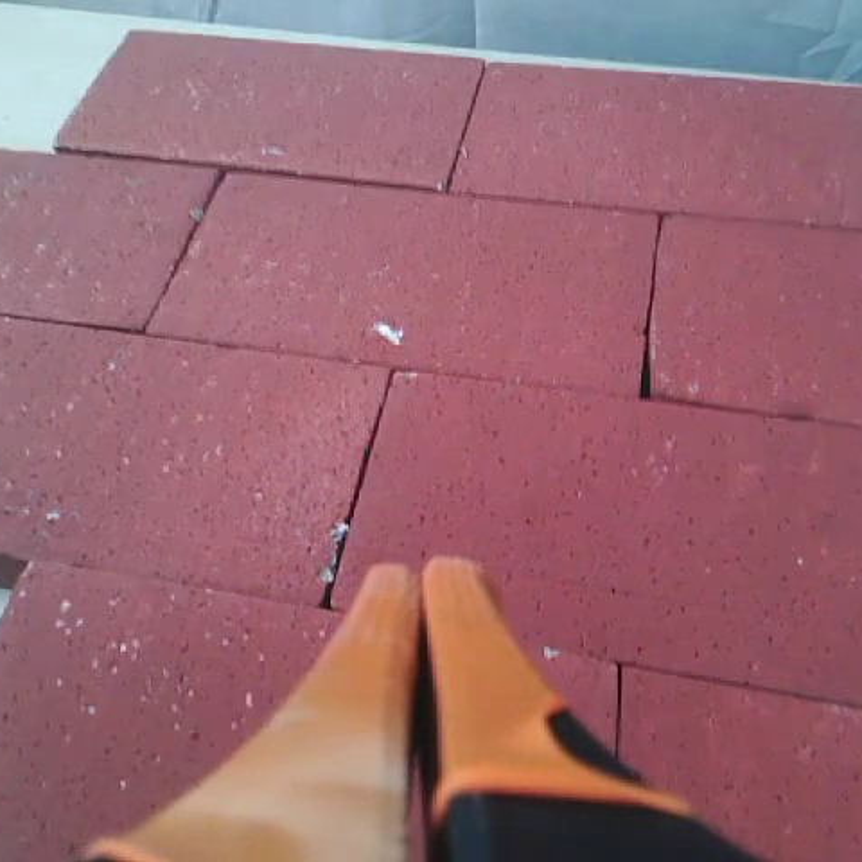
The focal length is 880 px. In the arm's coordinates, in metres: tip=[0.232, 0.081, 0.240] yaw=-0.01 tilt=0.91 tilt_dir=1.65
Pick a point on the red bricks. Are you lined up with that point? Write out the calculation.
Red bricks: pixel (487, 288)
Where the gripper would land if it went straight down: (480, 816)
Offset right in the image ≈ 0.009 m
Offset up in the image ≈ 0.236 m
Image right, in the arm's axes = (cos(yaw), sin(yaw)) = (cos(-0.01), sin(-0.01)) = (1.000, -0.010)
Image up, in the arm's axes = (-sin(yaw), cos(yaw)) = (0.010, 1.000)
Move = offset right × image right + offset up × image up = 0.009 × (1.000, -0.010) + 0.236 × (0.010, 1.000) = (0.011, 0.236) m
New position = tip + move = (0.232, 0.081) + (0.011, 0.236) = (0.243, 0.317) m
Distance to move = √(0.011² + 0.236²) = 0.236 m
Lined up (within 0.02 m)? 0.236 ≥ 0.02, so no
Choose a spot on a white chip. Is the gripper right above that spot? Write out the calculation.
White chip: pixel (387, 333)
Where the gripper would land if it went straight down: (480, 816)
Offset right in the image ≈ -0.040 m
Offset up in the image ≈ 0.210 m
Image right, in the arm's axes = (cos(yaw), sin(yaw)) = (cos(-0.01), sin(-0.01)) = (1.000, -0.010)
Image up, in the arm's axes = (-sin(yaw), cos(yaw)) = (0.010, 1.000)
Move = offset right × image right + offset up × image up = -0.040 × (1.000, -0.010) + 0.210 × (0.010, 1.000) = (-0.038, 0.210) m
New position = tip + move = (0.232, 0.081) + (-0.038, 0.210) = (0.194, 0.291) m
Distance to move = √((-0.038)² + 0.210²) = 0.213 m
Lined up (within 0.02 m)? 0.213 ≥ 0.02, so no
